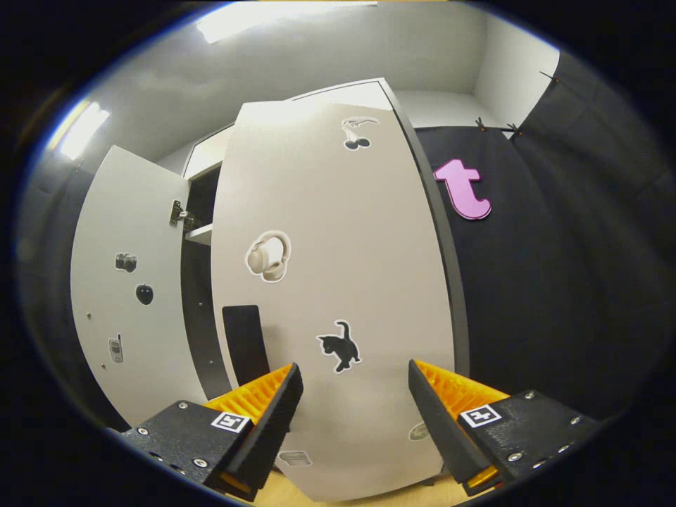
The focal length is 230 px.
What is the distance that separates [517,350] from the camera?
543mm

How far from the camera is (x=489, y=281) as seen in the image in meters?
0.661

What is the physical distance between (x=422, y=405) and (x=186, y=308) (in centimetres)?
49.3

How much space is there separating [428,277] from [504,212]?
2.352 ft

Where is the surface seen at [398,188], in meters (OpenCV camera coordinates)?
(0.082, -0.103, 0.292)

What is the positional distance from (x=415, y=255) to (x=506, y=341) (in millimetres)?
677

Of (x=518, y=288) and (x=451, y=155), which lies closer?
(x=518, y=288)

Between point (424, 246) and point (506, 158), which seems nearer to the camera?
point (424, 246)

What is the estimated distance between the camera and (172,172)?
1.293ft

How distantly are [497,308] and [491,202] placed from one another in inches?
18.28

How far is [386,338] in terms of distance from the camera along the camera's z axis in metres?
0.245

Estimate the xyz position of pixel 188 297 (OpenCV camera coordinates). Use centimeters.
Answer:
(-34.0, 10.9, 42.0)

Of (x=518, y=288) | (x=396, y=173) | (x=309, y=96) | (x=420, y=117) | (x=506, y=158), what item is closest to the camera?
(x=396, y=173)

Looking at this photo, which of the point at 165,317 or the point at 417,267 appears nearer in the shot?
the point at 417,267

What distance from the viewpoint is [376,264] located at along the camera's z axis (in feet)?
0.869

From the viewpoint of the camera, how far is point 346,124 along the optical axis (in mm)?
310

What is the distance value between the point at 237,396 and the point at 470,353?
0.798 m

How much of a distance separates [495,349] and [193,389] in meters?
0.908

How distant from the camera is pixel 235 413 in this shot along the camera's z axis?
77mm

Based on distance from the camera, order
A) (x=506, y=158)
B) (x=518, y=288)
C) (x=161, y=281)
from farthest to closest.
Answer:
1. (x=506, y=158)
2. (x=518, y=288)
3. (x=161, y=281)

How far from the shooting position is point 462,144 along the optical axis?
82.0cm

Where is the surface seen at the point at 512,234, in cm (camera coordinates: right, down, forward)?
(65.1, -8.5, 66.1)

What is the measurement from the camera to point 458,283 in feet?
0.848
